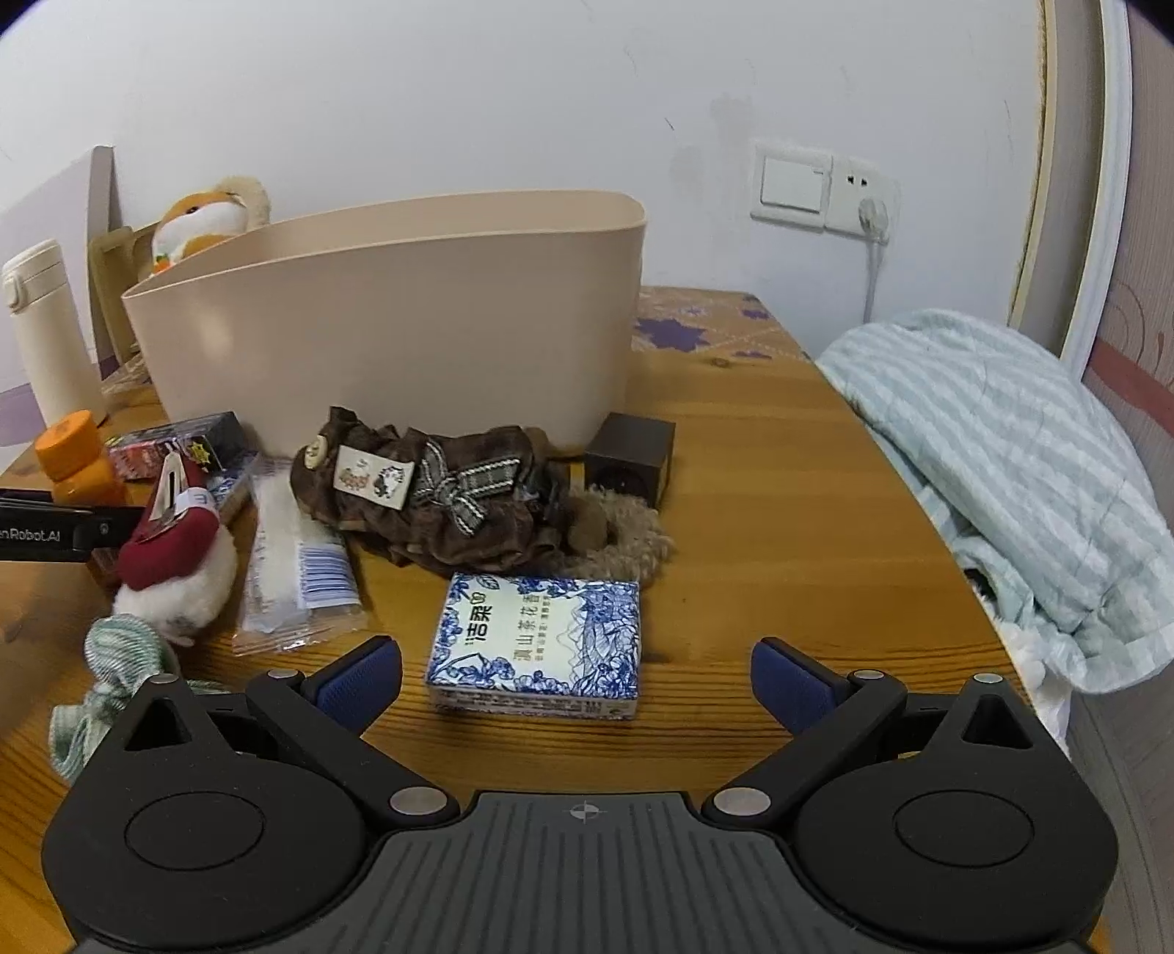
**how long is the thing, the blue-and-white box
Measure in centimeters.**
approximately 6.5 cm

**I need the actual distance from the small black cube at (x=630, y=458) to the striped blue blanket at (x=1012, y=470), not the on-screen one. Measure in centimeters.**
approximately 27.8 cm

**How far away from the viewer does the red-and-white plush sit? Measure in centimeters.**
approximately 15.8 cm

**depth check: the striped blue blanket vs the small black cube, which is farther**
the striped blue blanket

